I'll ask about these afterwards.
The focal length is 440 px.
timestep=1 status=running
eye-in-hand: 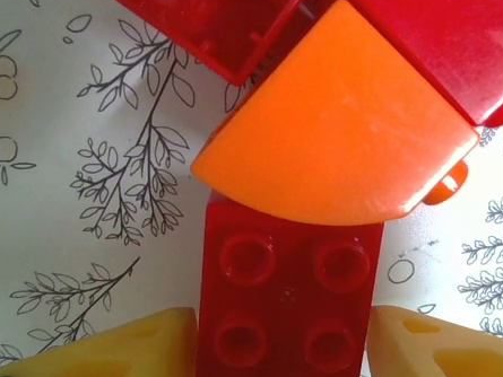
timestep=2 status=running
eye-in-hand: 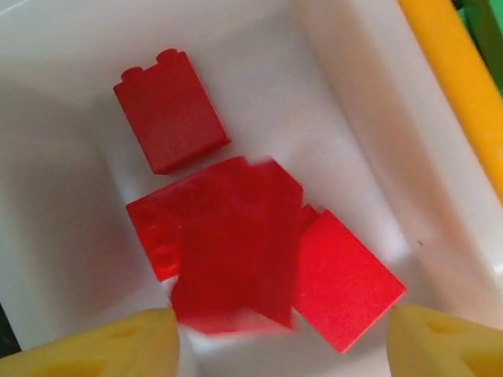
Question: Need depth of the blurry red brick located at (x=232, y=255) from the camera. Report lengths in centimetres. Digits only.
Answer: 15.0

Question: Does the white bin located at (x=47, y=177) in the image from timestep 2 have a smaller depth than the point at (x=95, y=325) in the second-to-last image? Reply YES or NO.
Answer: NO

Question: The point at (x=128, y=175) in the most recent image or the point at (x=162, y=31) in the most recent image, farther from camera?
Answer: point at (x=128, y=175) in the most recent image

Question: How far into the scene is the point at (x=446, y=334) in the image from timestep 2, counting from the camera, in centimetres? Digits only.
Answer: 7.5

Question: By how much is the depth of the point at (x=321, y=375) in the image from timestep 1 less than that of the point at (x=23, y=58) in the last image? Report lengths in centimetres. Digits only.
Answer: 4.5

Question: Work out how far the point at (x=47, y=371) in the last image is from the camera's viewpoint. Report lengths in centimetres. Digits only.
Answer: 7.3

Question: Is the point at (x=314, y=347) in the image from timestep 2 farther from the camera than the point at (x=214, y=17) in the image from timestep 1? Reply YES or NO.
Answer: YES

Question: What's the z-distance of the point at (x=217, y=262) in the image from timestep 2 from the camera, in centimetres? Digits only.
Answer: 15.1

